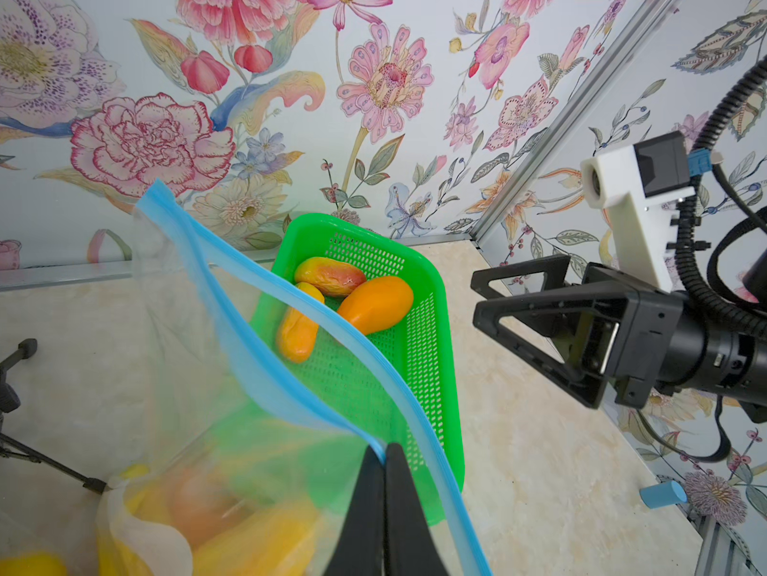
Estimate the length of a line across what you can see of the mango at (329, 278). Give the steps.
True size ≈ 5.3 cm
Edge pixels: (325, 295), (334, 260)
Size in the image = sqrt((334 - 325)^2 + (295 - 260)^2) = 36 px
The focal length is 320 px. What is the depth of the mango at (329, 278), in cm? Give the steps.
Depth = focal length * true size / size in the image = 320 * 5.3 / 36 = 47.1 cm
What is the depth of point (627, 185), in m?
0.183
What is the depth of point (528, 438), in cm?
54.8
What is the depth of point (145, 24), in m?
0.290
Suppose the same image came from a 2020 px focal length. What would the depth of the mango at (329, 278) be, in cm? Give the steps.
Depth = focal length * true size / size in the image = 2020 * 5.3 / 36 = 297.4 cm
